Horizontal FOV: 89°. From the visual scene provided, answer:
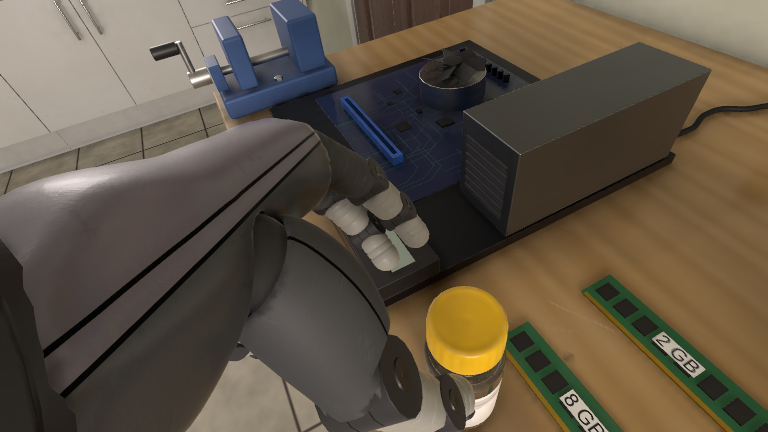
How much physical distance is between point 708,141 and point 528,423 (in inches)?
13.90

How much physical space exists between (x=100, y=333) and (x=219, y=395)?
128.4 cm

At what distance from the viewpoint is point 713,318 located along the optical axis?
0.275 metres

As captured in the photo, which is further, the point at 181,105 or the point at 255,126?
the point at 181,105

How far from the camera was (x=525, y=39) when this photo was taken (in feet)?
1.972

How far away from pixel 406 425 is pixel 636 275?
278 mm

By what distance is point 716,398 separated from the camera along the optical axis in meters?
0.238

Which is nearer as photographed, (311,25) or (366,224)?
(366,224)

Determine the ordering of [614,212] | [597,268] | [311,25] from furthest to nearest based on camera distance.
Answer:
[311,25], [614,212], [597,268]

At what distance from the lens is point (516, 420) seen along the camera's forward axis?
0.246m

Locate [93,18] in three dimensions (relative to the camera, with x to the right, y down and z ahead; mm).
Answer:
(-1343, -913, 1811)

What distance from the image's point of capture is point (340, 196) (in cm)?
17.8

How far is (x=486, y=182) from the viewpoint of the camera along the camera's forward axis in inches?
12.58

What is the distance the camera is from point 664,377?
0.830ft

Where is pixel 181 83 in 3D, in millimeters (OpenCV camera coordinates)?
(-1110, -727, 2147)

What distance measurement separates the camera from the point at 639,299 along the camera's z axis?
0.291 m

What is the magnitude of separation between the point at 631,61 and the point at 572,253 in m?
0.171

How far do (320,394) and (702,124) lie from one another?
505 millimetres

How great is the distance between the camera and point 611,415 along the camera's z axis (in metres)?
0.242

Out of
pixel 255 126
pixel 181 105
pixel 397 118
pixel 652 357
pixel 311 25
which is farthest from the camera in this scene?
pixel 181 105

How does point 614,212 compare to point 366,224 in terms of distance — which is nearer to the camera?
point 366,224

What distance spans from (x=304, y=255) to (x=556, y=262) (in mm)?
292

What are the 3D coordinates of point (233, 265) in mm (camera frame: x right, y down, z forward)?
(-24, 8, 63)
